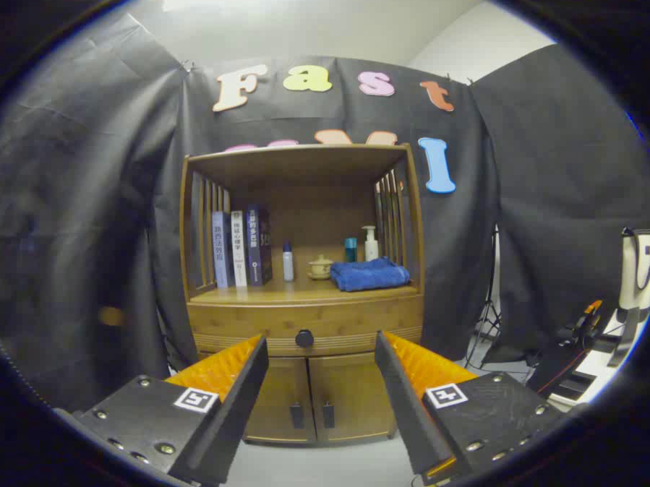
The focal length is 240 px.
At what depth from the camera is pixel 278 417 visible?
0.472 m

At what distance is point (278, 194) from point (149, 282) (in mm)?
633

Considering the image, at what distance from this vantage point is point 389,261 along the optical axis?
64.6 centimetres

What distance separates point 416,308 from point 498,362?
1.155 meters

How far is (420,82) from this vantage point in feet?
3.068

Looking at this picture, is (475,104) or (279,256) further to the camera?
(475,104)

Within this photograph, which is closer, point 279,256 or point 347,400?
point 347,400

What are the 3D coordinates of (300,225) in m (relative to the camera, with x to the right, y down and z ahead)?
(-0.089, -0.076, 0.849)

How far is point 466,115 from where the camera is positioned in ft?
3.178

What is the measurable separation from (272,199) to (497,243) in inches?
47.09

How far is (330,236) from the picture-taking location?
33.73 inches

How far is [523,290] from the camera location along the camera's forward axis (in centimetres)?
91.8

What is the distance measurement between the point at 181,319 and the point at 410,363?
0.957 m

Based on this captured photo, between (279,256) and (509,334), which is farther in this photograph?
(509,334)

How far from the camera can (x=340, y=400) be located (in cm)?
48.7

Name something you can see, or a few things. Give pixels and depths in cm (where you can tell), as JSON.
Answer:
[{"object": "tripod leg", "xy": [485, 325], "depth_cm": 116.8}, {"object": "round dark knob", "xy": [304, 338], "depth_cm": 43.9}, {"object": "small cup", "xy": [320, 267], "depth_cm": 73.2}, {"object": "white bag", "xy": [641, 271]}, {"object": "countertop", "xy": [296, 292], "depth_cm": 58.1}, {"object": "pump bottle", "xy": [370, 244], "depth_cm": 78.6}]

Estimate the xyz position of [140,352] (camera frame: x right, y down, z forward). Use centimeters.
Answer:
(-69.6, 46.7, 59.1)

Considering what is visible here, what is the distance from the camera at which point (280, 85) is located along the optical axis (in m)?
0.858
